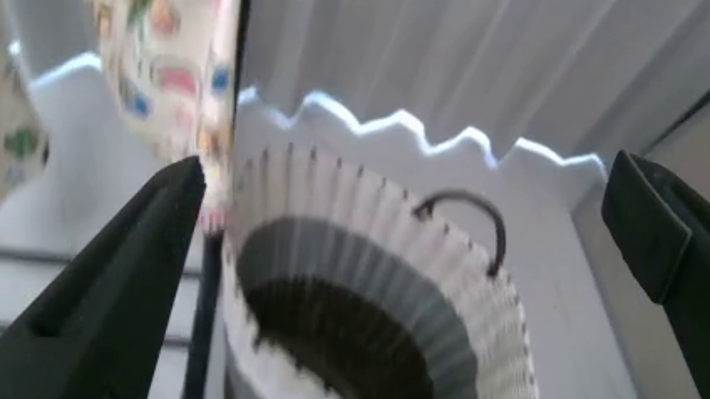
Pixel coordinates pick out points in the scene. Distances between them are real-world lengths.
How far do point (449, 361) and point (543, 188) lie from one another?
826 mm

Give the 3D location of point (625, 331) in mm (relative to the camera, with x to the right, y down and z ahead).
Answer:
(674, 327, 1332)

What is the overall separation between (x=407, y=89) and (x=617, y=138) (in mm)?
669

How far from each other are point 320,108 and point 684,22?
92.9 centimetres

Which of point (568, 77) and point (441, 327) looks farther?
point (568, 77)

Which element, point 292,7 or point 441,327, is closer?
point 441,327

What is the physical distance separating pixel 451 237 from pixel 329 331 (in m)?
0.348

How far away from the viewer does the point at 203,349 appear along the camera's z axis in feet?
3.333

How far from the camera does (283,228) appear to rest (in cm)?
90.2

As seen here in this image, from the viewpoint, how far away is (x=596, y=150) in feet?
5.419

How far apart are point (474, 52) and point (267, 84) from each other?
0.541 metres

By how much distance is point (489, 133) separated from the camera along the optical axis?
62.58 inches

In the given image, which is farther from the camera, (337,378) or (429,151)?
(429,151)

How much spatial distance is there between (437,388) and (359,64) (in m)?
0.817

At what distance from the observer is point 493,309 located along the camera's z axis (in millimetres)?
769

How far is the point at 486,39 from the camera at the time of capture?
4.283 feet

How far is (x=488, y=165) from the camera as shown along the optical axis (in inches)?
60.58

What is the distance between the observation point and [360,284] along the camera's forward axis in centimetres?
97.1

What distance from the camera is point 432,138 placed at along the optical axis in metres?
1.544

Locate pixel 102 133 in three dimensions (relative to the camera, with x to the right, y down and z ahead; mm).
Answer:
(-581, -154, 1250)

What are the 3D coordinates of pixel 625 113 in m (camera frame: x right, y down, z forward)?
(0.774, -0.247, 1.512)
